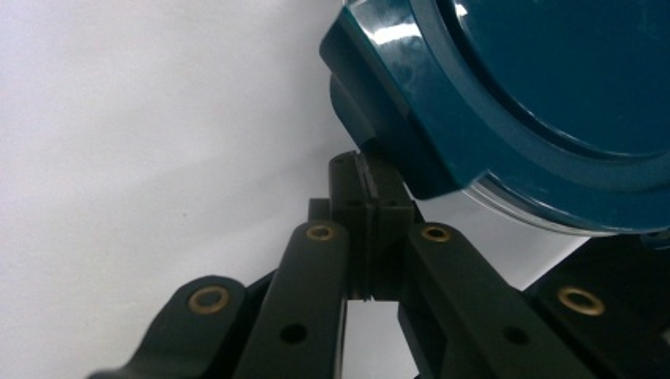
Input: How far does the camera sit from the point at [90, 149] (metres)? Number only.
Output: 0.121
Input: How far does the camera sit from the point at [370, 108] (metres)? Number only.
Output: 0.096
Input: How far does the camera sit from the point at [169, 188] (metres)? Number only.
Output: 0.126
